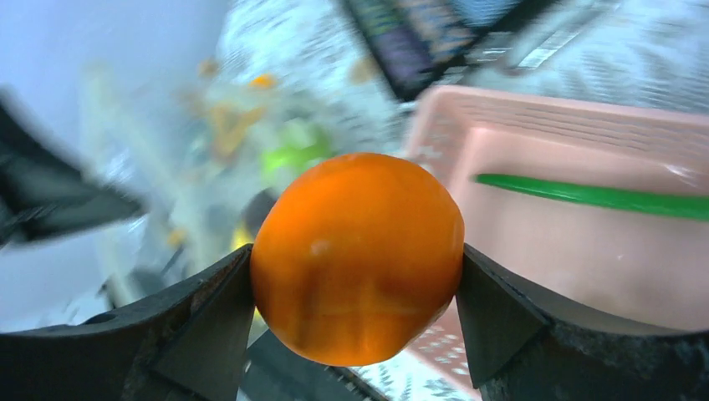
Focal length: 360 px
Should the photographer's focus distance for the long green pod be set farther or nearer compared with that for the orange pumpkin?
[1] farther [2] nearer
1
Which way would a fan aimed from the orange pumpkin at the long green pod push the air, left or right as seen by the camera?
[1] right [2] left
1
To widen the gap between the orange pumpkin and the long green pod by moving only the orange pumpkin, should it be shoved right or left in the image?
[1] right [2] left
2
If the pink basket near (621, 259) were slid sideways to the farther side edge of the photo, which edge would it reach, left or right?
[1] left [2] right
1
To move the pink basket near (621, 259) to the centre of the picture, should it be slid left or right?
[1] left [2] right
1
